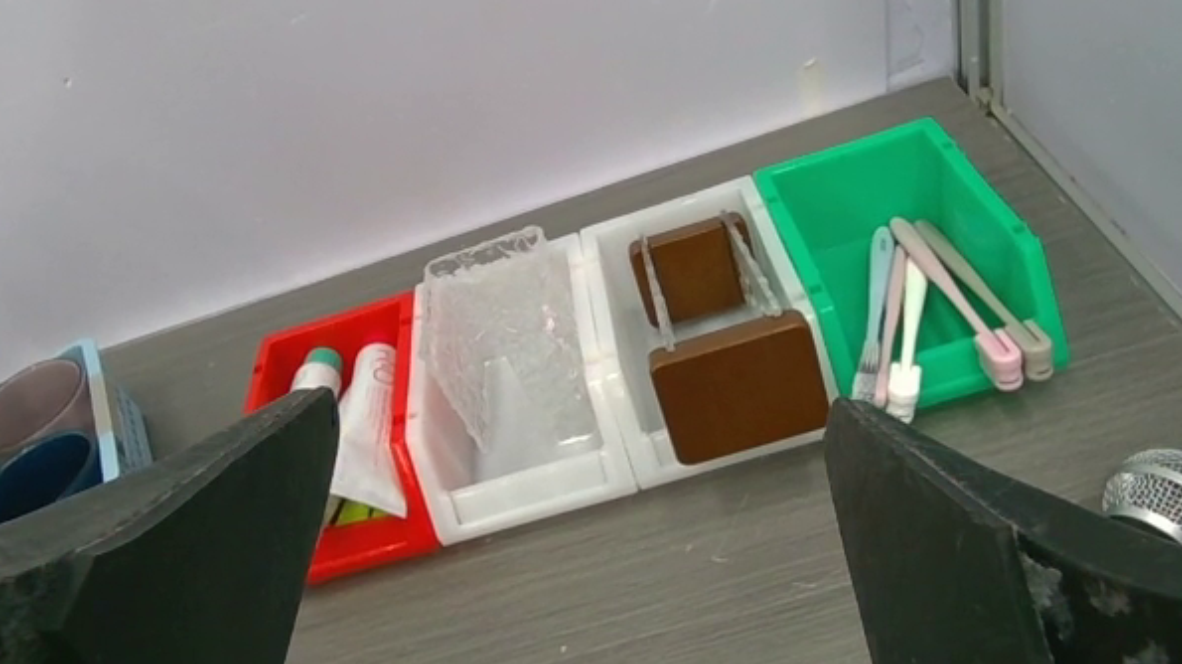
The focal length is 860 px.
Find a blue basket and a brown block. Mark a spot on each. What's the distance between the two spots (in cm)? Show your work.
Blue basket: pixel (120, 428), depth ≈ 61.4 cm
Brown block: pixel (741, 388), depth ≈ 41.0 cm
Offset across the image ≈ 41.3 cm
Depth offset = 61.4 − 41.0 = 20.4 cm
Distance = √(offset across the image² + depth offset²) = √(41.3² + 20.4²) = 46.1 cm
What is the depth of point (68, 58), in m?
0.670
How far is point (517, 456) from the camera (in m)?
0.561
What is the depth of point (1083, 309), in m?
0.509
